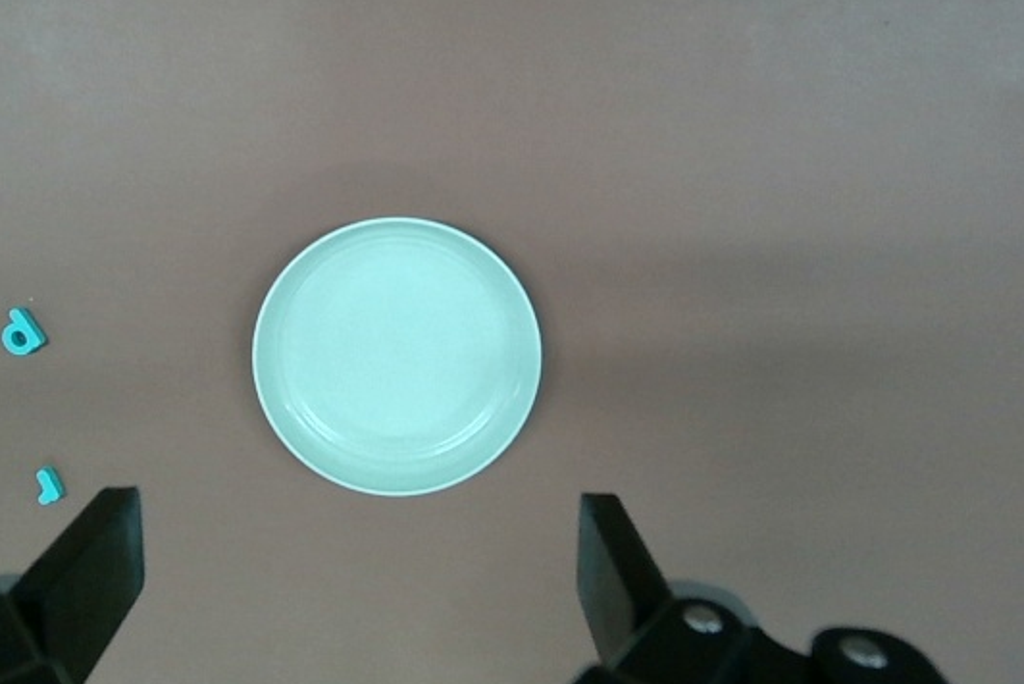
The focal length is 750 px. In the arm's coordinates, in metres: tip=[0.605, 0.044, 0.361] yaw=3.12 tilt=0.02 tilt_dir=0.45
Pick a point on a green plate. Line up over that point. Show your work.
Green plate: at (397, 336)
Where the gripper would land: (404, 260)
Offset right in the picture ≈ -0.006 m
Offset up in the picture ≈ -0.055 m
Picture right, in the arm's axes = (cos(yaw), sin(yaw)) = (cos(3.12), sin(3.12)) = (-1.000, 0.022)
Picture up, in the arm's axes = (-sin(yaw), cos(yaw)) = (-0.022, -1.000)
Move = offset right × picture right + offset up × picture up = -0.006 × (-1.000, 0.022) + (-0.055) × (-0.022, -1.000) = (0.007, 0.055) m
Target = tip + move = (0.605, 0.044) + (0.007, 0.055) = (0.612, 0.099) m
Length of the move = √(0.007² + 0.055²) = 0.055 m
Lined up to begin with (within 0.02 m)? 0.055 ≥ 0.02, so no
